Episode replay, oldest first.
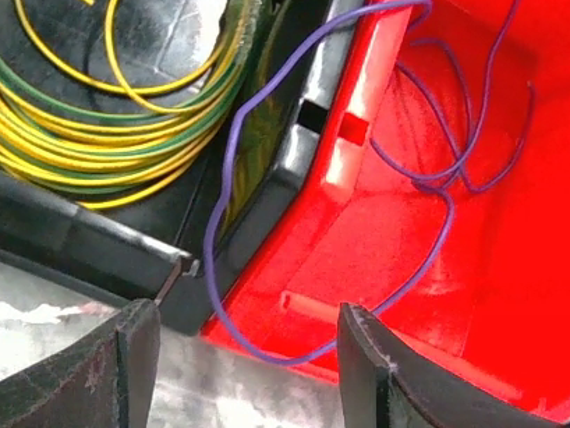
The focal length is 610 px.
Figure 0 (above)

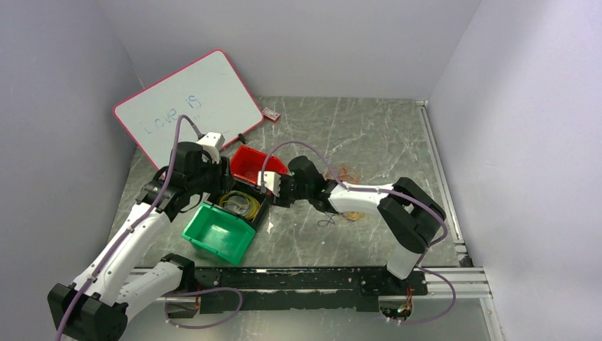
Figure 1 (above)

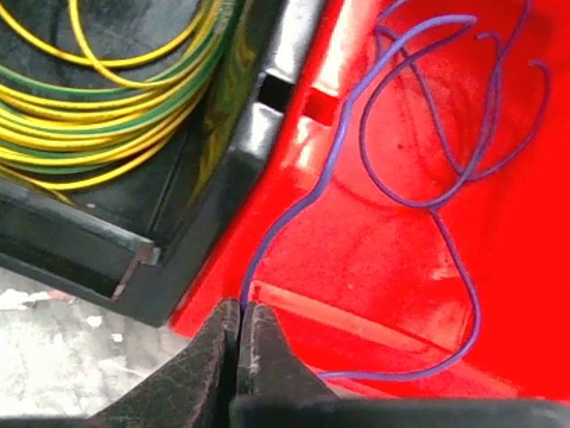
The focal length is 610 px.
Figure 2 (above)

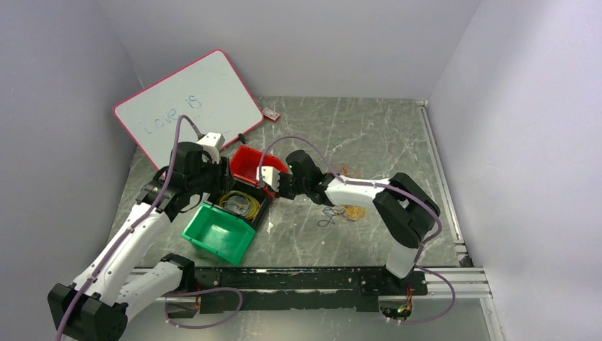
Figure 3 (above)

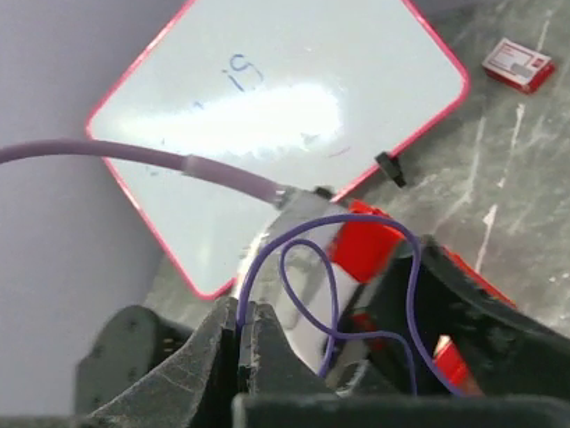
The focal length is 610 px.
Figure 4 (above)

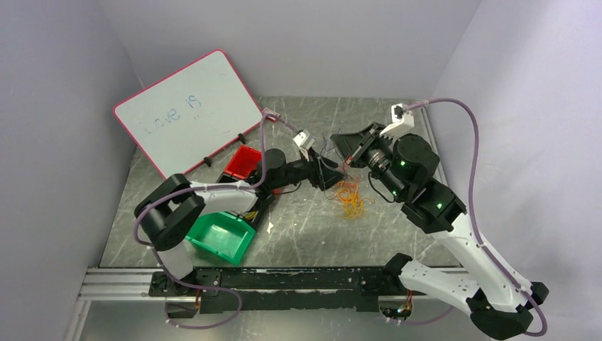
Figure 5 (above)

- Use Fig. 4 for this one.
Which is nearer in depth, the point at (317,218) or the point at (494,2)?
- It looks like the point at (317,218) is nearer.
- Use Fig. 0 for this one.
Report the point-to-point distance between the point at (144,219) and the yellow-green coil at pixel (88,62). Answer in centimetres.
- I'd say 5.5 cm.
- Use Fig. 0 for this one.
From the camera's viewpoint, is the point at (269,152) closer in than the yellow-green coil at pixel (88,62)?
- yep
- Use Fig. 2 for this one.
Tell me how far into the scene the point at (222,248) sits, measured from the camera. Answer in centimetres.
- Roughly 14.1 cm from the viewpoint.
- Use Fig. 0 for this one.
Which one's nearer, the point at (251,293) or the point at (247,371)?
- The point at (251,293) is nearer.
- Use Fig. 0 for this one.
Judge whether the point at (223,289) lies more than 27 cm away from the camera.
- nope
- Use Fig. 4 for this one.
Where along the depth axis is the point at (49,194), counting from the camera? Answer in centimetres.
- It's about 81.7 cm away.
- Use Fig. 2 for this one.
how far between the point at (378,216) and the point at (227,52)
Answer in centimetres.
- My estimate is 7.9 cm.
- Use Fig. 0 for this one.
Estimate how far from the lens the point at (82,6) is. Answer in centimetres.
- Roughly 20.1 cm.
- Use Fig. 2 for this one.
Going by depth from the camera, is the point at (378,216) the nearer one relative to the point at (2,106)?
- nope
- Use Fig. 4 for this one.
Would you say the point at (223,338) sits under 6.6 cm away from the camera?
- nope
